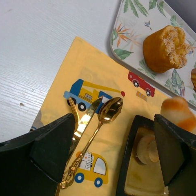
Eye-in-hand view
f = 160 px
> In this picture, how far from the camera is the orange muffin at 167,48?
Maybe 39.2 cm.
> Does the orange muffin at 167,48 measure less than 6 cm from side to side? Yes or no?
no
